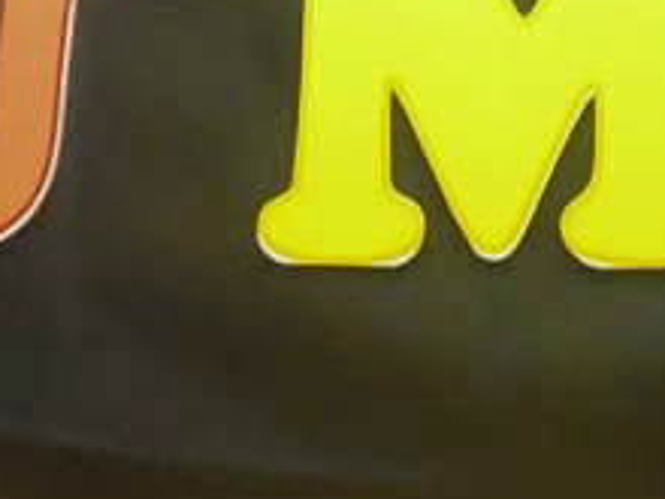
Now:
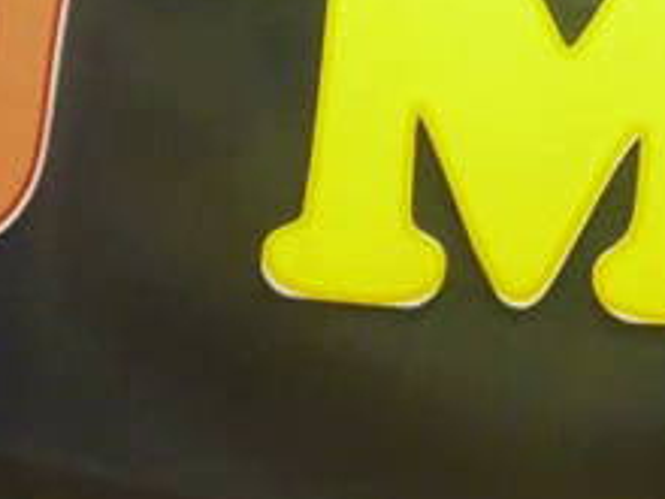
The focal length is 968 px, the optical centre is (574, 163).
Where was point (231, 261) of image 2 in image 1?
[229, 236]
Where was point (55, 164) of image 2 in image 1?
[68, 161]
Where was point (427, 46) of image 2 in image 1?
[396, 27]
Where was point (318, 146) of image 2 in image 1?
[303, 125]
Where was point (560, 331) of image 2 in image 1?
[535, 280]
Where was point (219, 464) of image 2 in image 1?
[227, 429]
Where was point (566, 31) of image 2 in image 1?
[520, 5]
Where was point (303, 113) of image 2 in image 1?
[288, 96]
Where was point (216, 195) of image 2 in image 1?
[213, 177]
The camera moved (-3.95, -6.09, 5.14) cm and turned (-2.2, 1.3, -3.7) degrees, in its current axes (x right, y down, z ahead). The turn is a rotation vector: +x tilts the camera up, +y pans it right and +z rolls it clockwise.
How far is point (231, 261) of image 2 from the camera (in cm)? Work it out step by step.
Same point in image 1: (229, 236)
Lens distortion: too large to triangulate
Depth ≈ 64.4 cm
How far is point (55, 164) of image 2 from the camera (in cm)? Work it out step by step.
Same point in image 1: (68, 161)
Lens distortion: too large to triangulate
Depth ≈ 65.2 cm
